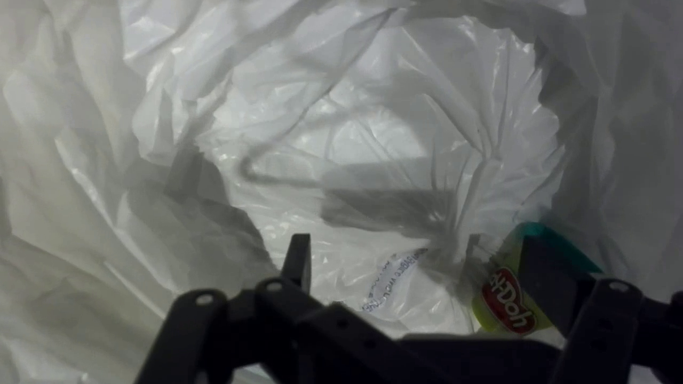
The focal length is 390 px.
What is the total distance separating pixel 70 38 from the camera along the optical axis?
184 mm

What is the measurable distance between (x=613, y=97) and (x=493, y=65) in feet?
0.197

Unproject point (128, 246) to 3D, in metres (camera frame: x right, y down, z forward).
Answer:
(-0.112, 0.027, 0.205)

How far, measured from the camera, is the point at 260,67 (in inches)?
6.94

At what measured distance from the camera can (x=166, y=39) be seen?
6.85 inches

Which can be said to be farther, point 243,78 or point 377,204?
point 377,204

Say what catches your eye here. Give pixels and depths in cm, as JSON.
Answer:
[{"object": "green tub", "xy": [504, 298], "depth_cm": 20.1}]

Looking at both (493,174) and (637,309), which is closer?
(637,309)

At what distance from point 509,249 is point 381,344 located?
0.150 m

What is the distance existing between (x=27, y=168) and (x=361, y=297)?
0.623 feet

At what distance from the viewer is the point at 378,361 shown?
0.259 ft

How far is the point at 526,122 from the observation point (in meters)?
0.196

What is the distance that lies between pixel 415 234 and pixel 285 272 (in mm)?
105

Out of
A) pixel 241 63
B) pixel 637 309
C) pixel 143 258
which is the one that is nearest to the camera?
pixel 637 309

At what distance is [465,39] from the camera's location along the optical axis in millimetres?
179

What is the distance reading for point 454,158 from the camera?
0.205 meters

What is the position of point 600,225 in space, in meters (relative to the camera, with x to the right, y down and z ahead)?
(0.135, 0.016, 0.206)

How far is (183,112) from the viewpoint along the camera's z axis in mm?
184
